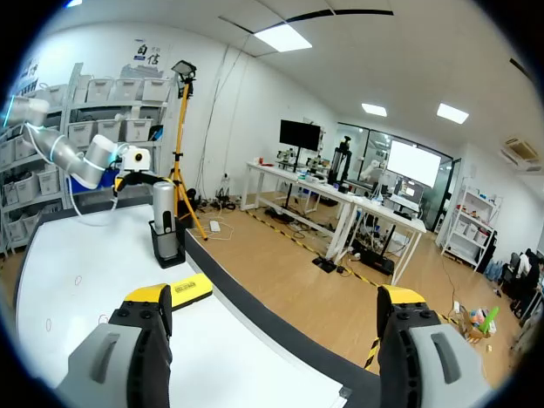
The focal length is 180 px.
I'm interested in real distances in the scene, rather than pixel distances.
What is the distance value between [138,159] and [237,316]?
466 mm

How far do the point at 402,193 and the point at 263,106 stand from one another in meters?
2.738

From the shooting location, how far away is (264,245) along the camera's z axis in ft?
6.620

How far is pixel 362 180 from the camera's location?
2748mm

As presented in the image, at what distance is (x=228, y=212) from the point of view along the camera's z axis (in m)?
2.656

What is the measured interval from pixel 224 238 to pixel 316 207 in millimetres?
2281

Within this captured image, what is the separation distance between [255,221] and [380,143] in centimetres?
463.8

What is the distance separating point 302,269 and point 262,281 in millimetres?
448

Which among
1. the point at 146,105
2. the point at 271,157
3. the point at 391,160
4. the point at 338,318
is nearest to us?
the point at 338,318

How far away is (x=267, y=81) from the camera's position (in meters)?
2.927

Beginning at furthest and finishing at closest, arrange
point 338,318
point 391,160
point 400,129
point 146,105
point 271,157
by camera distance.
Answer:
point 400,129, point 271,157, point 391,160, point 146,105, point 338,318

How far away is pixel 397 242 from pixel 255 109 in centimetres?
320.3

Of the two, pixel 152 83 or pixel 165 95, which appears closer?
pixel 152 83

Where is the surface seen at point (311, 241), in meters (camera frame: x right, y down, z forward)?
(0.514, 0.479, 2.315)

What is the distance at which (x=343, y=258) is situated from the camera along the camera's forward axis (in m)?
2.007

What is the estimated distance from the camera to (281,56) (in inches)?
96.94

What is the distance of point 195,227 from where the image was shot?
2045 millimetres

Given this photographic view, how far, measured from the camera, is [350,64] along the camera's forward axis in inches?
86.05

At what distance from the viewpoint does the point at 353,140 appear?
5223mm

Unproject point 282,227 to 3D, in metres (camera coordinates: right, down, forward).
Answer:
(0.151, 0.321, 2.547)

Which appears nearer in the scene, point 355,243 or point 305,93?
point 355,243

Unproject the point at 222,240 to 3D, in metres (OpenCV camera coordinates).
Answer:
(-0.546, 0.397, 1.957)

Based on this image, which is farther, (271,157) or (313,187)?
(271,157)
